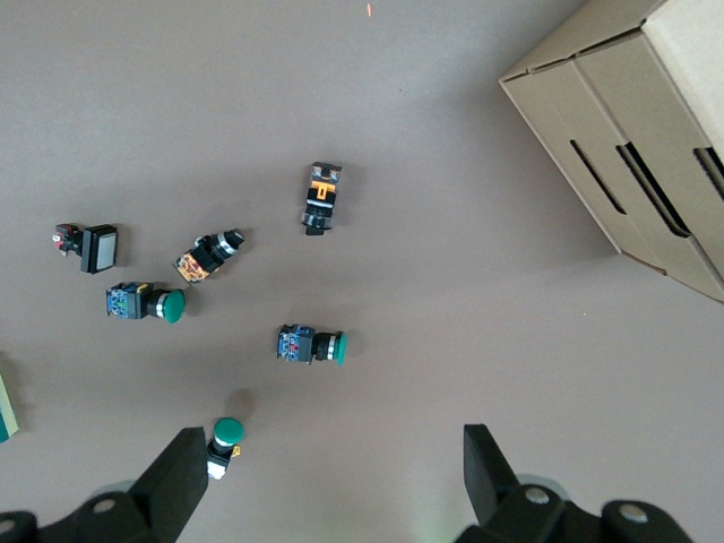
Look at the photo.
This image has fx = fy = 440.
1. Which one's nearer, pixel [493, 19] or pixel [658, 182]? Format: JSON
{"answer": "pixel [658, 182]"}
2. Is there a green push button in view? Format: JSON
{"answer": true}
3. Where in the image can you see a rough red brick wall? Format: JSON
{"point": null}
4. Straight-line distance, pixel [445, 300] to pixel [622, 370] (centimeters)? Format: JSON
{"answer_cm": 24.8}
